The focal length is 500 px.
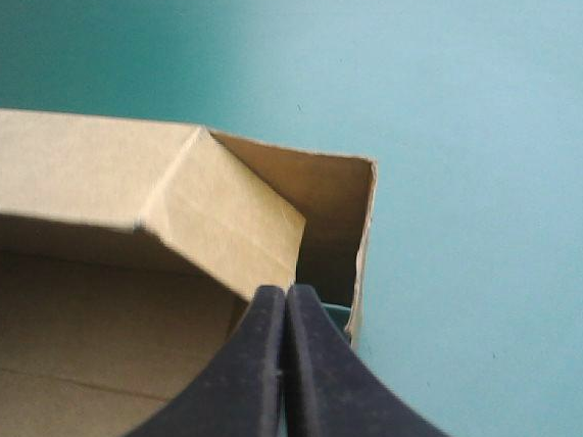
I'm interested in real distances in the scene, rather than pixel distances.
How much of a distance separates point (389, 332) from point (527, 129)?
0.262m

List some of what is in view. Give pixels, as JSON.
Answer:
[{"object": "side wall", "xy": [361, 233]}]

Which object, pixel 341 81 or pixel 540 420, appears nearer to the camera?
pixel 540 420

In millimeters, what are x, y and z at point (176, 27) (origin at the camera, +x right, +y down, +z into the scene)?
(-148, -246, 635)

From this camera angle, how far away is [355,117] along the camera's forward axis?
53.8cm

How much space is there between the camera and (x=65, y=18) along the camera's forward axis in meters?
0.656

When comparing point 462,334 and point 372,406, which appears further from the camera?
point 462,334

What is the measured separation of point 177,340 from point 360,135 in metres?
0.276

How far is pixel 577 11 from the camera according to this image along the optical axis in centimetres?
60.5

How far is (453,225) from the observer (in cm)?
46.3

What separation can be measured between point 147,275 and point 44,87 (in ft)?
1.039

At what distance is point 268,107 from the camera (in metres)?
0.556

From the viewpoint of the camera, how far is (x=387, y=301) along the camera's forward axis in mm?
429

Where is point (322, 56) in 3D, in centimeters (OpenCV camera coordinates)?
(3.6, -19.2, 59.1)

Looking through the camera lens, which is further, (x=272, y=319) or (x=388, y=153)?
(x=388, y=153)

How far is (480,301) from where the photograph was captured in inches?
16.74

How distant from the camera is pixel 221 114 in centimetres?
55.3

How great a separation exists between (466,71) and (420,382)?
34.7cm
